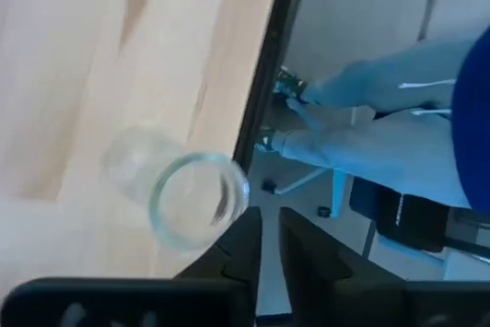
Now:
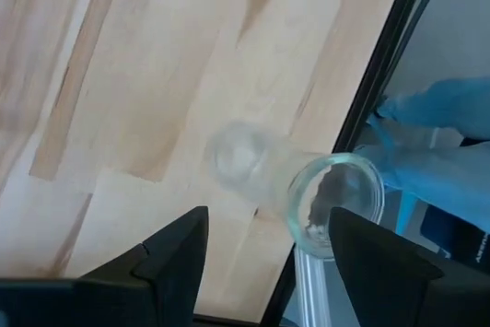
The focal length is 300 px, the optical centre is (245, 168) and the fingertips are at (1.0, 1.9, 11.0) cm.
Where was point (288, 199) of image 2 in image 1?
[149, 200]
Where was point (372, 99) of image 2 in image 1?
[267, 93]
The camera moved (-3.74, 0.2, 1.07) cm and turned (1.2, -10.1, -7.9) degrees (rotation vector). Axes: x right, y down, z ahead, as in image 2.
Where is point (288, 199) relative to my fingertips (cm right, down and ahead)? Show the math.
Same point in image 1: (149, 200)
Lens distortion: small
With the camera's turn undone = (149, 200) rotated by (-1.2, 10.1, 7.9) degrees = (201, 196)
Parallax in x = 201 − 288 = -87 px
Pixels from centre = 201 − 245 = -44 px
Depth = (focal length × move right − pixels from centre × move ahead) ÷ parallax = (300 × (-3.74) − (-44) × 1.07) ÷ (-87) = (-1122 − (-47.08)) ÷ (-87) = -1074.92 ÷ (-87) = 12.4 cm
Right of the camera = (x − centre x) × depth ÷ focal length = (288 − 245) × 12.4 ÷ 300 = 1.8 cm
Down from the camera = (y − centre y) × depth ÷ focal length = (199 − 168) × 12.4 ÷ 300 = 1.3 cm
Offset = (right, down, depth) − fingertips = (1.8, 1.3, 12.4) − (1.0, 1.9, 11.0) = (0.8, -0.6, 1.4) cm
Between the fingers? maybe
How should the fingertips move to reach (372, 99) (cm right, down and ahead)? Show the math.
Same point in image 1: (267, 93)
Lens distortion: small
With the camera's turn undone = (267, 93) rotated by (-1.2, 10.1, 7.9) degrees = (331, 105)
Parallax in x = 331 − 372 = -41 px
Pixels from centre = 331 − 245 = 86 px
Depth = (focal length × move right − pixels from centre × move ahead) ÷ parallax = (300 × (-3.74) − 86 × 1.07) ÷ (-41) = (-1122 − 92.02) ÷ (-41) = -1214.02 ÷ (-41) = 29.6 cm
Right of the camera = (x − centre x) × depth ÷ focal length = (372 − 245) × 29.6 ÷ 300 = 12.5 cm
Down from the camera = (y − centre y) × depth ÷ focal length = (99 − 168) × 29.6 ÷ 300 = -6.8 cm
Offset = (right, down, depth) − fingertips = (12.5, -6.8, 29.6) − (1.0, 1.9, 11.0) = (11.5, -8.7, 18.6) cm
Between the fingers? no
